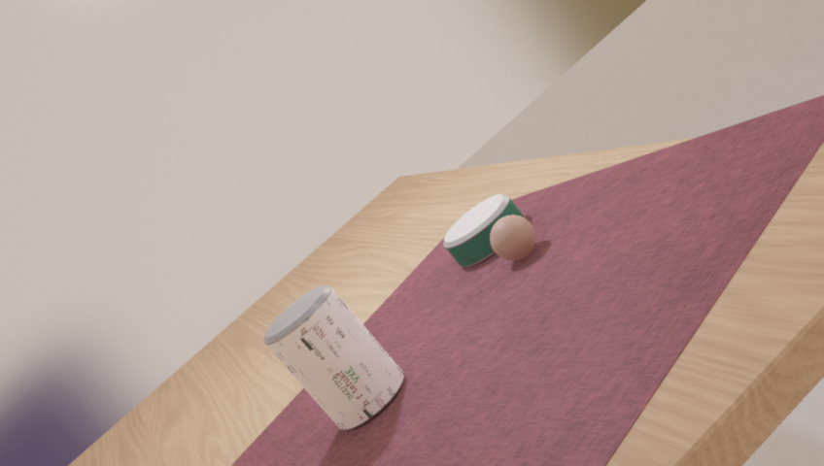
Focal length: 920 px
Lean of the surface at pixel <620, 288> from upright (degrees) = 90
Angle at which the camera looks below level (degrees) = 12
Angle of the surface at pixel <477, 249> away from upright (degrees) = 0
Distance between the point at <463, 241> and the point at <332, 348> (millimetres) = 219
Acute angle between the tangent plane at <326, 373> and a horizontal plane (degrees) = 90
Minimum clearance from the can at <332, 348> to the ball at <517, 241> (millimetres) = 141
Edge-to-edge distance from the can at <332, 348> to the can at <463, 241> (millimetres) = 159
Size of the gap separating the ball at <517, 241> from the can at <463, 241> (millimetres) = 38
